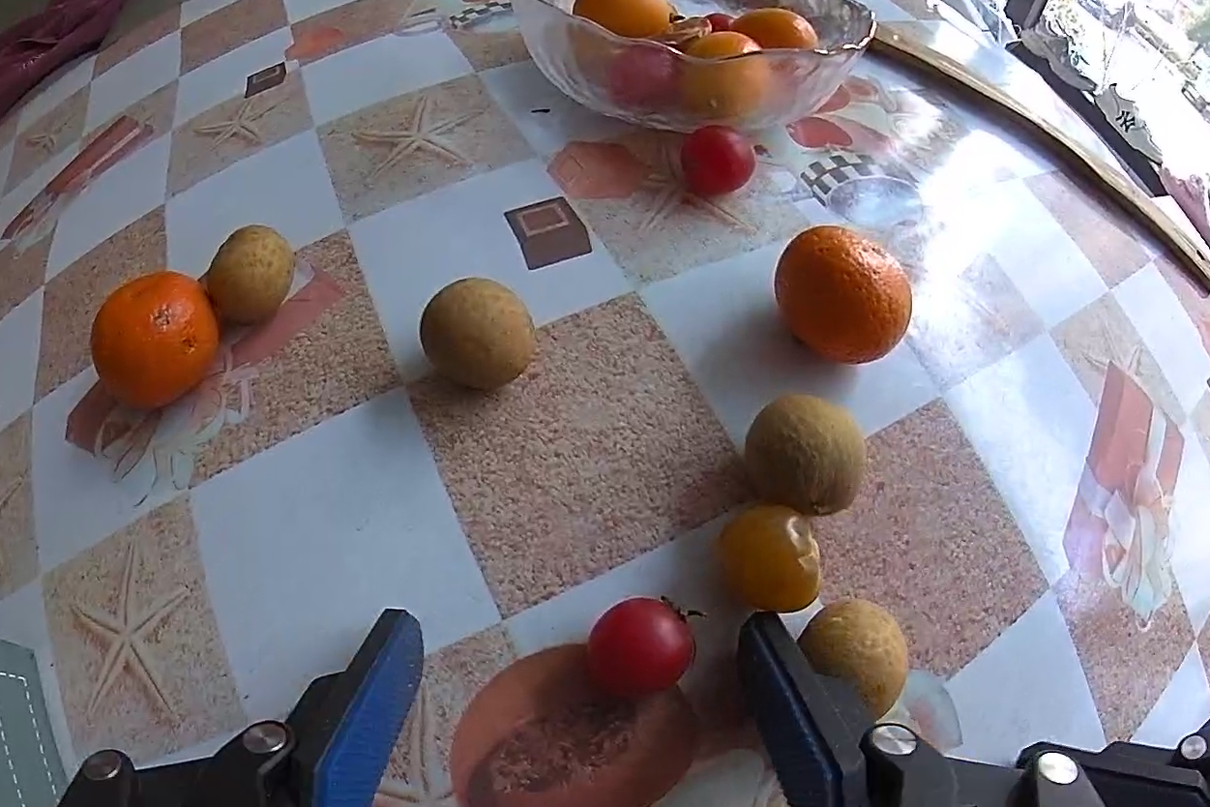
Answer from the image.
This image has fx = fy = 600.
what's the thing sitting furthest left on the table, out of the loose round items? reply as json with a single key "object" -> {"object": "orange citrus fruit, like a mandarin"}
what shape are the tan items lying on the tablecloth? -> they're roundish, like little balls.
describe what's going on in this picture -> a gripper with blue-lined fingers is reaching over a table covered with a patterned, checkered cloth. various small round fruits in red, orange, yellow and tan are scattered around, and more sit in a clear bowl at the back. bright light comes in from the upper right.
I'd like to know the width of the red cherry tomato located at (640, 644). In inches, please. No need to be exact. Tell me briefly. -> roughly 1 inch
